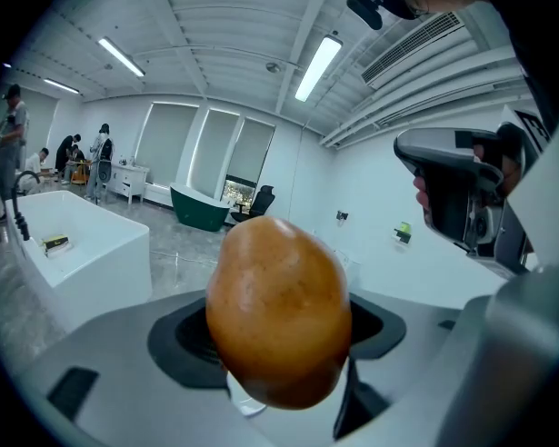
How much is the distance from the surface at [328, 242] to the surface at [290, 203] in feet? Answer: 4.1ft.
What is the depth value of the surface at [356, 133] in feet? Answer: 7.3ft.
What's the camera depth reading for the surface at [350, 105] in feet? Answer: 5.6ft.
does the surface at [328, 242] sit closer to the lens than the surface at [290, 203] does
Write 1 for yes and 0 for no. Answer: 1
At what distance from the camera does the surface at [309, 193] appear in feet? Answer: 10.2ft.
At what distance from the camera does the surface at [274, 102] appear in feet? Answer: 7.4ft.
Depth to the surface at [199, 129], please. I need it in feet. Answer: 7.9ft.
